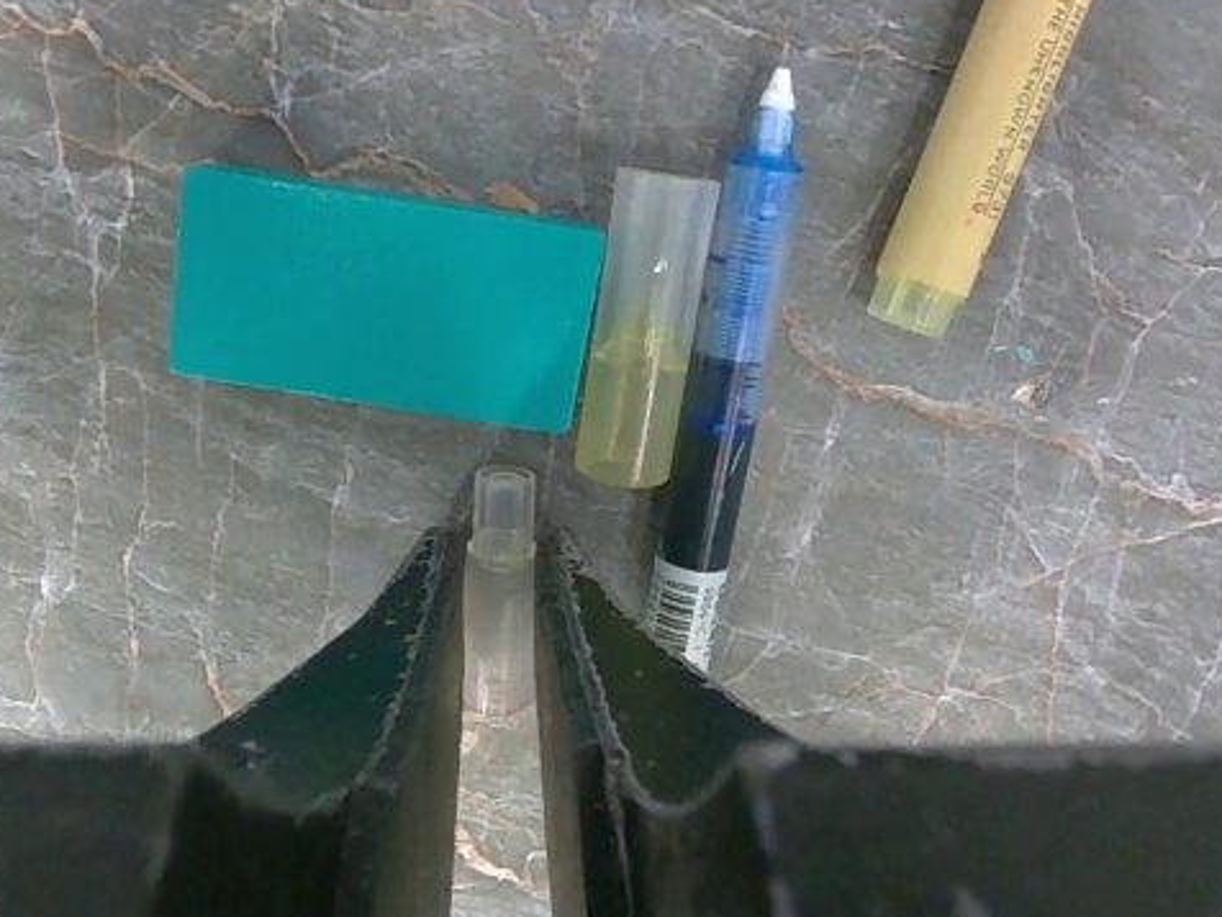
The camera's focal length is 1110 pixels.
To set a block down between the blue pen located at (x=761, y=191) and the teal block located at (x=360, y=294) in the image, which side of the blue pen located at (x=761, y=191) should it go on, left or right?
left
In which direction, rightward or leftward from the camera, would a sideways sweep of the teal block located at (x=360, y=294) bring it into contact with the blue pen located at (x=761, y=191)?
rightward
